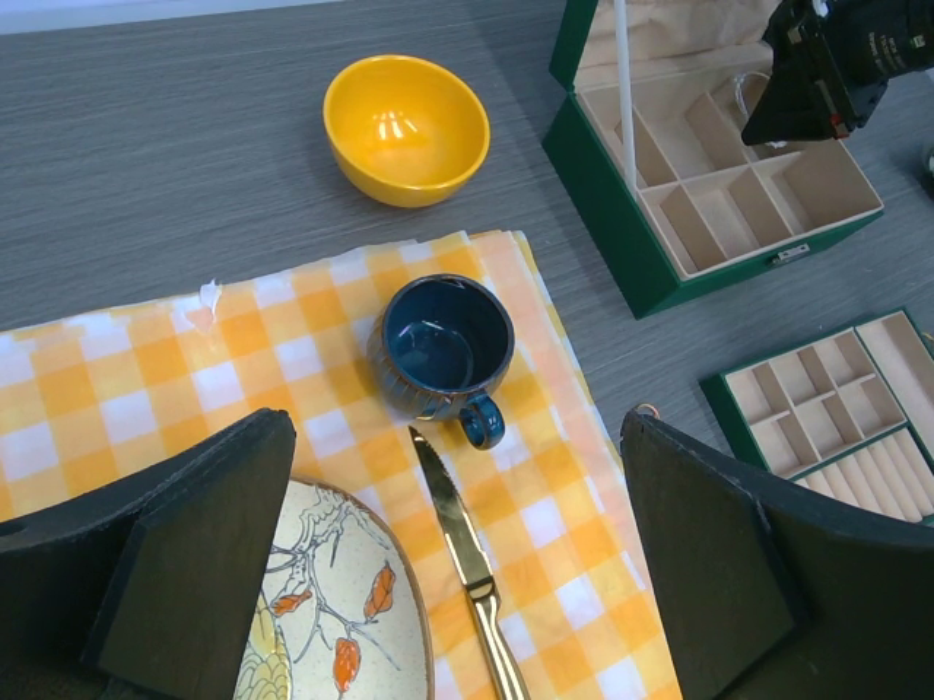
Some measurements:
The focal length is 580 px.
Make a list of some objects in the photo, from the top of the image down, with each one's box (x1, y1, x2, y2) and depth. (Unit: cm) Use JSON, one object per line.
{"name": "green jewelry box", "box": [543, 0, 883, 318], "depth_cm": 47.3}
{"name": "yellow bowl", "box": [323, 55, 490, 207], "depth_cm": 42.2}
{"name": "yellow checkered cloth", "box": [0, 232, 679, 700], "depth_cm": 32.0}
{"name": "dark blue mug", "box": [368, 274, 514, 449], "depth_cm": 38.4}
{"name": "green jewelry box", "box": [700, 309, 934, 524], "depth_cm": 43.9}
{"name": "gold knife", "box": [410, 427, 530, 700], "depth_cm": 34.1}
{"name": "white floral plate", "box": [235, 481, 433, 700], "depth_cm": 30.7}

